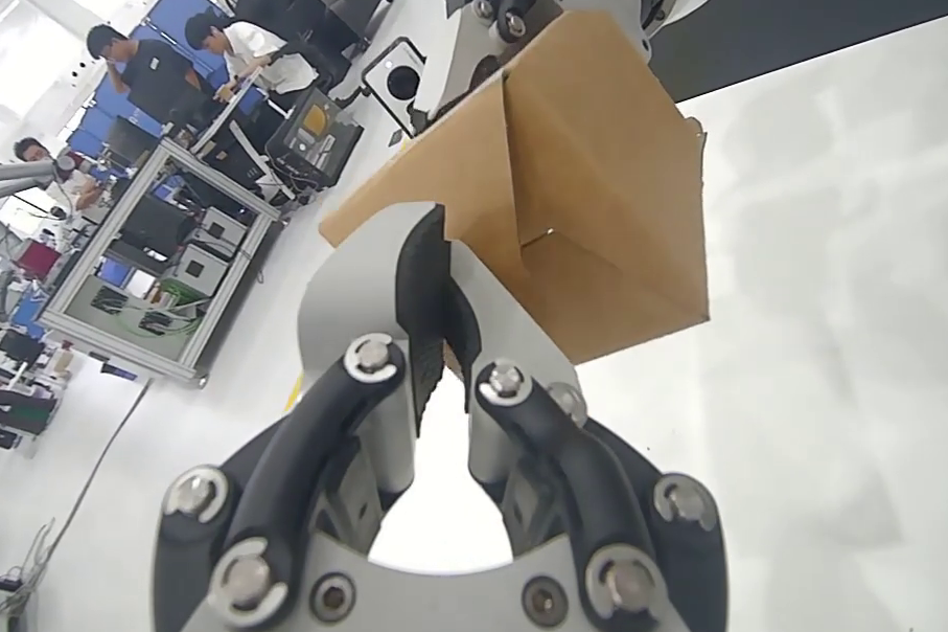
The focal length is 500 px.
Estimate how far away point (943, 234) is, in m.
0.288
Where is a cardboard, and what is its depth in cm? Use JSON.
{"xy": [569, 168], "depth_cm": 11.9}
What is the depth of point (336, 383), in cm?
8.2
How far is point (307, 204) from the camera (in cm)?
321.1
